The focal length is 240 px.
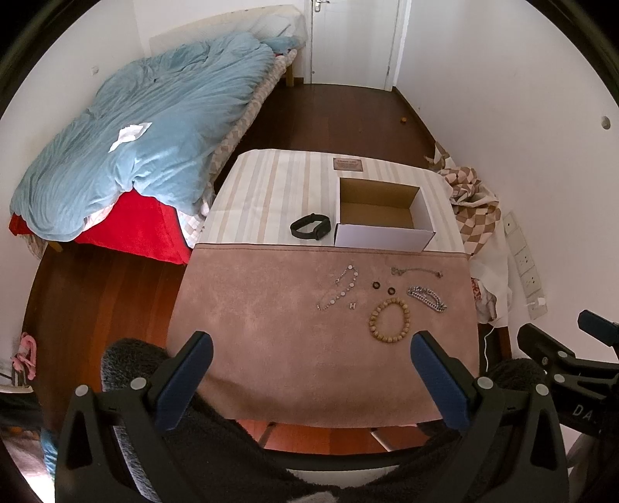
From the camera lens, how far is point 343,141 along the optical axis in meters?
1.377

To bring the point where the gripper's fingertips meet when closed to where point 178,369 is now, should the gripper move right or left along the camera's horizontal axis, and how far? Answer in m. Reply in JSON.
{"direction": "left", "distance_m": 0.052}

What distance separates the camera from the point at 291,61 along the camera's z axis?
1.340 m

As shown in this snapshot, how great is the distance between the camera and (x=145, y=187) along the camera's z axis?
16.78 inches

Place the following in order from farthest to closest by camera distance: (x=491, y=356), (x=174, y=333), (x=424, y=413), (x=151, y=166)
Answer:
(x=491, y=356) > (x=151, y=166) > (x=174, y=333) > (x=424, y=413)

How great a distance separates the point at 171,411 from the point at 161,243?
70.9 cm

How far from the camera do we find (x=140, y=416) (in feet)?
0.152

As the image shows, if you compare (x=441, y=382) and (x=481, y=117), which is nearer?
(x=441, y=382)

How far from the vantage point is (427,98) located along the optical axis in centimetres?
130.7

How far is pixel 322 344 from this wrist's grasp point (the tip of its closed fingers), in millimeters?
245

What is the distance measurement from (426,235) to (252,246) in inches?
12.72

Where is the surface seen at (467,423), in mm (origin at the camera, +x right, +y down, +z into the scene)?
(54, 56, 54)

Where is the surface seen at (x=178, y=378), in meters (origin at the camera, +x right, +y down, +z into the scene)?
(-0.051, 0.045, 0.074)

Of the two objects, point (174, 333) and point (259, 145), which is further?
point (259, 145)

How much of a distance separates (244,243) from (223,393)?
27.4cm

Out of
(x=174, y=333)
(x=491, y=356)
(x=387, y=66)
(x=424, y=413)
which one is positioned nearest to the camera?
(x=424, y=413)

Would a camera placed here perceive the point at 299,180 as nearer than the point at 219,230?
No

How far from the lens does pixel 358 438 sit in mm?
614

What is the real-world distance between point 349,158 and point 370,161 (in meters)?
0.056

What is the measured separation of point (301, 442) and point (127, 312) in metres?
0.884

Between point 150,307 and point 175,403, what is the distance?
99.8cm

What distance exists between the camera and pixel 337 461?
282mm

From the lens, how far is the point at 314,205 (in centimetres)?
49.4

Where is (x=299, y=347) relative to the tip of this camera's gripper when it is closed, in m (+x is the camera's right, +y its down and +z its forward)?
(-0.019, 0.097, 0.223)

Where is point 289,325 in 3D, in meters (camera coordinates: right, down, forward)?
(-0.035, 0.100, 0.370)

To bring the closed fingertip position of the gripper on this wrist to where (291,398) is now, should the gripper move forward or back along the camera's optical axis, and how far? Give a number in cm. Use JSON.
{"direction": "forward", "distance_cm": 18.3}

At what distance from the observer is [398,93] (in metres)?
1.831
